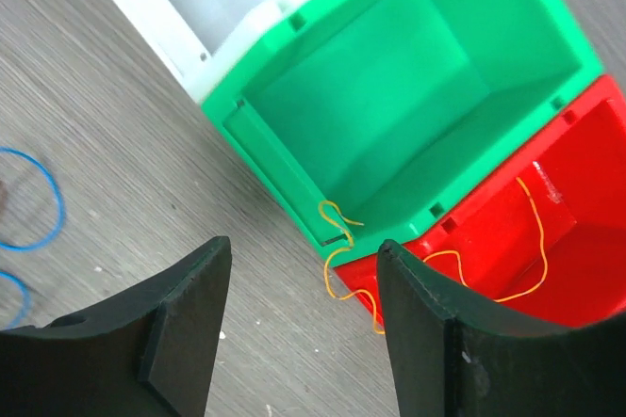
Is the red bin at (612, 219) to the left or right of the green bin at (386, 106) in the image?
right
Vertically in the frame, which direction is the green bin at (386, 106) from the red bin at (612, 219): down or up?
up
